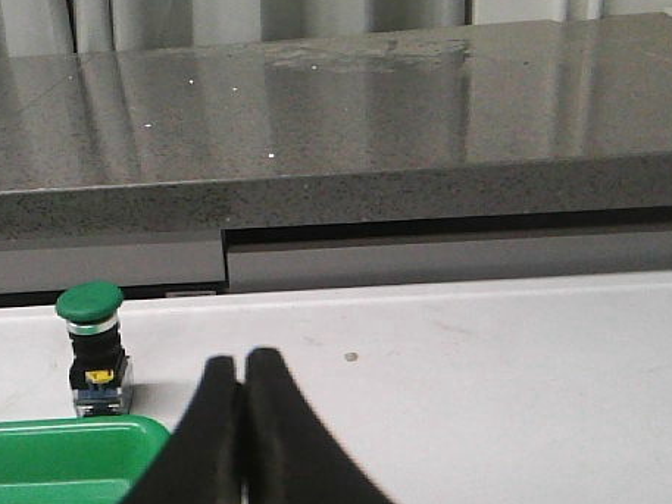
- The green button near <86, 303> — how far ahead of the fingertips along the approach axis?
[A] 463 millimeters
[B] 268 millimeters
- [B] 268 millimeters
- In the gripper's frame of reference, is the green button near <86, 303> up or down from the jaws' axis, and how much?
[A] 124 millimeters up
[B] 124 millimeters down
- [B] 124 millimeters down
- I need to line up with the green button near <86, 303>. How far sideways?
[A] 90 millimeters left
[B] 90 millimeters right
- [A] 90 millimeters left
